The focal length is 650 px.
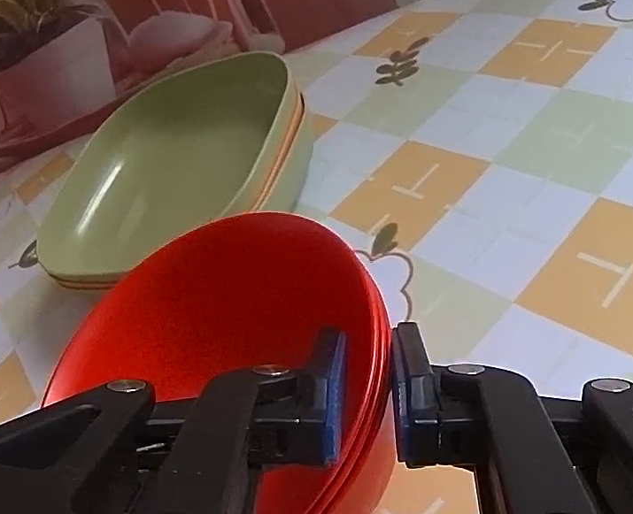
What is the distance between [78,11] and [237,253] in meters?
0.489

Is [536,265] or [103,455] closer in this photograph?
[103,455]

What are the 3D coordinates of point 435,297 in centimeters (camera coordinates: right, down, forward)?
(4.4, 1.6, 24.8)

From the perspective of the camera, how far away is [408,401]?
0.337 feet

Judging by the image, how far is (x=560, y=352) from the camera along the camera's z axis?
205 millimetres

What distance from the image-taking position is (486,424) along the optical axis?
88mm

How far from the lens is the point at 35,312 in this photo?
1.248 feet

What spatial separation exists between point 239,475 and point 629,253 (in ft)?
0.615

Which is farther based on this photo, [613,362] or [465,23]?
[465,23]

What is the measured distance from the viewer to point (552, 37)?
0.325m

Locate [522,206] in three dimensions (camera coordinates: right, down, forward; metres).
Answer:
(0.082, -0.019, 0.256)

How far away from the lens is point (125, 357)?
0.195 metres

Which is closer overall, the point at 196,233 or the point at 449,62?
the point at 196,233

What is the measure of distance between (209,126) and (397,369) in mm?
292

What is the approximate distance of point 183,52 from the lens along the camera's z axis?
60.7 centimetres

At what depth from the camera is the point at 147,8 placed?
1.891 feet

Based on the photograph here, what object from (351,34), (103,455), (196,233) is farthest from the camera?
(351,34)

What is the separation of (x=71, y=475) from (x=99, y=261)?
29.7 centimetres

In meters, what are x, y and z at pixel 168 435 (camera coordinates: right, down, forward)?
(-0.022, 0.026, 0.093)

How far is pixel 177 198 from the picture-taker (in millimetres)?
376

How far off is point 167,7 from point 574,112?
42.9 centimetres

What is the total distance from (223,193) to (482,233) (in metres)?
0.155

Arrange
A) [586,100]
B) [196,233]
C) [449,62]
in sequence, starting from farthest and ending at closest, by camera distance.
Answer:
[449,62] > [586,100] > [196,233]
